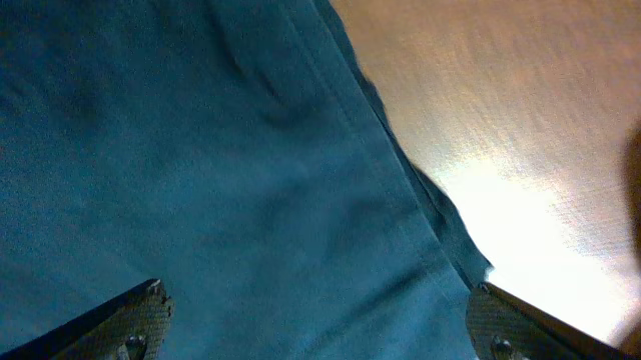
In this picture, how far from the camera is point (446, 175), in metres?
0.176 m

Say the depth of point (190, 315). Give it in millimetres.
199 mm

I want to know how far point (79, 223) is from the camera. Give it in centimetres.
17.7 cm

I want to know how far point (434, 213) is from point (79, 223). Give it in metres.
0.196 m

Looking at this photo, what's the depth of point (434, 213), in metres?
0.182 m

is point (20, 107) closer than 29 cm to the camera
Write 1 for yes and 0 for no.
1

